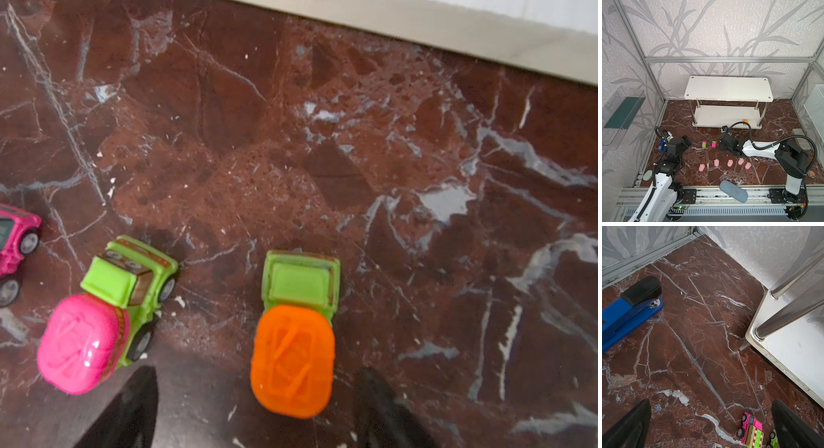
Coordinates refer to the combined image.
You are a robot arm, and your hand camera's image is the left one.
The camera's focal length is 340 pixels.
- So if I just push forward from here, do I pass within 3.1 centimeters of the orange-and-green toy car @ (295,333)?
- yes
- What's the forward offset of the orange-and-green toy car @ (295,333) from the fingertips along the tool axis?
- 1.4 centimeters
